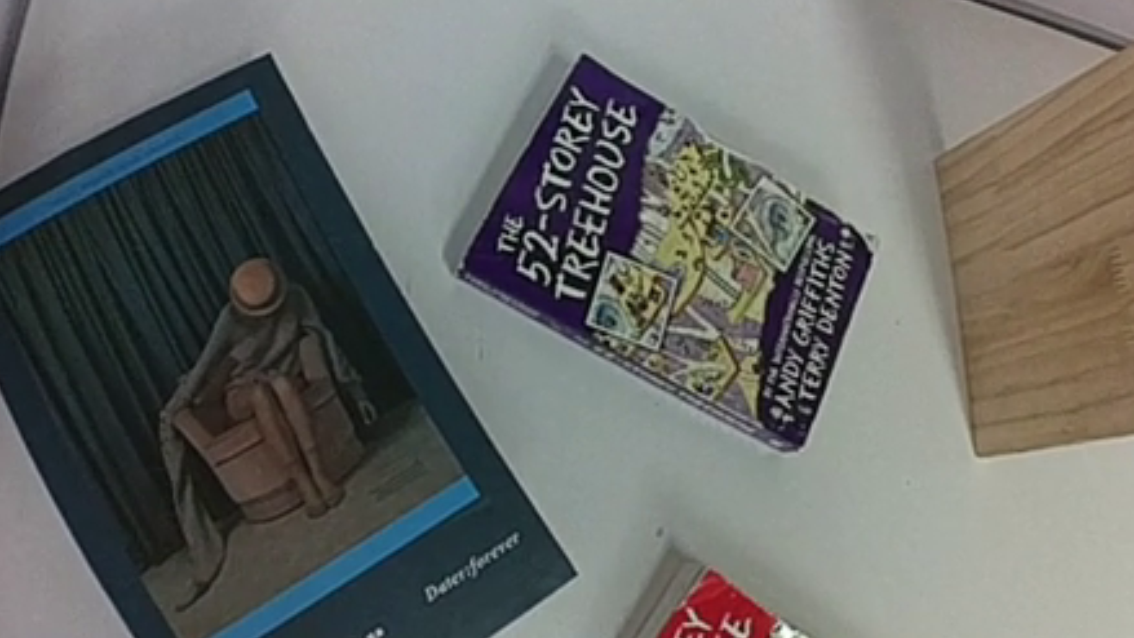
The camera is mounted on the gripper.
the purple Treehouse book at column 631, row 236 measured length:
19.6 cm
the blue Humor book at column 282, row 489 depth value:
32.6 cm
the purple Treehouse book at column 631, row 236 depth:
43.8 cm
